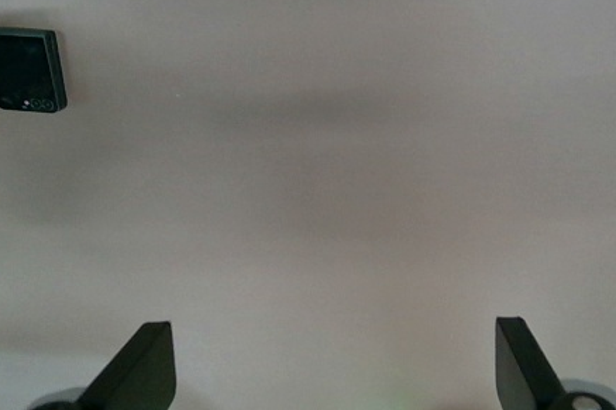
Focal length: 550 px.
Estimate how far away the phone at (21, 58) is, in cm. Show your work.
Actual span ~ 8.4 cm
Edges: (16, 29), (30, 111)
Span in pixels = sqrt((30 - 16)**2 + (111 - 29)**2) = 83 px
Distance from the camera = focal length * actual span / span in pixels = 550 * 8.4 / 83 = 55.7 cm
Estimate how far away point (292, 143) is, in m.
0.544
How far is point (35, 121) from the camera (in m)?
0.576
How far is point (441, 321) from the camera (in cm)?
60.5
